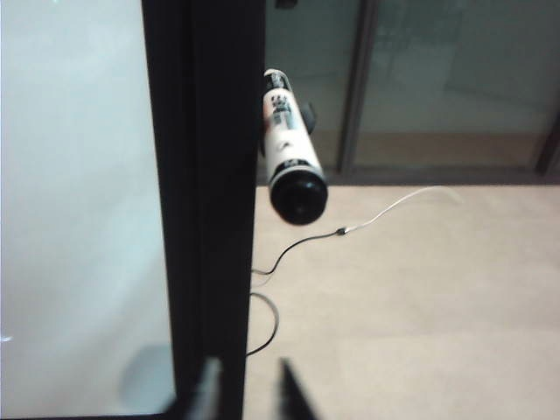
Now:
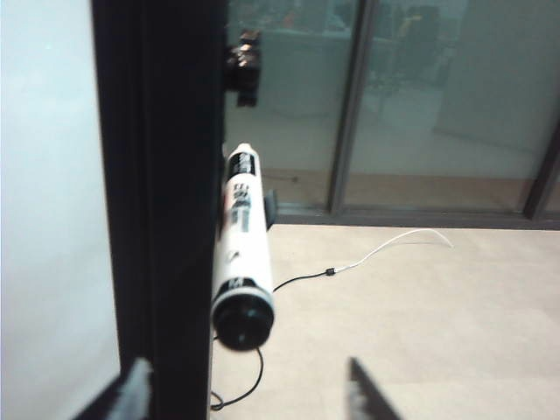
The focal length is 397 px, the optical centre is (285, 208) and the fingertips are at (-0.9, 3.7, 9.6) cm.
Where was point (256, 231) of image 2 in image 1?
[300, 129]
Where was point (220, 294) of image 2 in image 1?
[276, 173]
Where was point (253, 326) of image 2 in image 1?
[310, 200]
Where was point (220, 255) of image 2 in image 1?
[270, 147]
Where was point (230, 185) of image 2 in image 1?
[267, 97]
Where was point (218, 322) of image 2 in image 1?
[277, 197]
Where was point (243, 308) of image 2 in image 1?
[301, 181]
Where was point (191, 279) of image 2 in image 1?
[238, 182]
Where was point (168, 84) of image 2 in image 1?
out of view
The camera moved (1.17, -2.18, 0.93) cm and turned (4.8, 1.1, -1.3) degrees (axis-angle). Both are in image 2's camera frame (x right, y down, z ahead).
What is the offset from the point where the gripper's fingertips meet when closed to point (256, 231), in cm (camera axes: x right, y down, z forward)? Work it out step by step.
In image 1: (300, 129)
Lens distortion: small
Corrected for the turn = (300, 129) rotated by (-4.8, -1.1, 1.3) degrees = (294, 163)
Disparity in y = 163 - 231 = -68 px
Pixels from centre = 163 - 208 = -45 px
Depth = (focal length · move down - pixels from centre · move ahead) / disparity = (397 · (-2.18) - (-45) · 0.93) / (-68) = (-865.46 - (-41.85)) / (-68) = -823.61 / (-68) = 12.1 cm
Right of the camera = (x - centre x) · depth / focal length = (256 - 285) · 12.1 / 397 = -0.9 cm
Down from the camera = (y - centre y) · depth / focal length = (231 - 208) · 12.1 / 397 = 0.7 cm
Offset = (right, down, depth) - fingertips = (-0.9, 0.7, 12.1) - (-0.9, 3.7, 9.6) = (0.0, -3.0, 2.5) cm
Between the fingers? no
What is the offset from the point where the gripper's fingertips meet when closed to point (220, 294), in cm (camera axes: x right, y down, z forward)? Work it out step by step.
In image 1: (276, 173)
Lens distortion: small
Corrected for the turn = (276, 173) rotated by (-4.8, -1.1, 1.3) degrees = (269, 206)
Disparity in y = 206 - 294 = -88 px
Pixels from centre = 206 - 208 = -2 px
Depth = (focal length · move down - pixels from centre · move ahead) / disparity = (397 · (-2.18) - (-2) · 0.93) / (-88) = (-865.46 - (-1.86)) / (-88) = -863.6 / (-88) = 9.8 cm
Right of the camera = (x - centre x) · depth / focal length = (220 - 285) · 9.8 / 397 = -1.6 cm
Down from the camera = (y - centre y) · depth / focal length = (294 - 208) · 9.8 / 397 = 2.1 cm
Offset = (right, down, depth) - fingertips = (-1.6, 2.1, 9.8) - (-0.9, 3.7, 9.6) = (-0.7, -1.6, 0.2) cm
Between the fingers? maybe
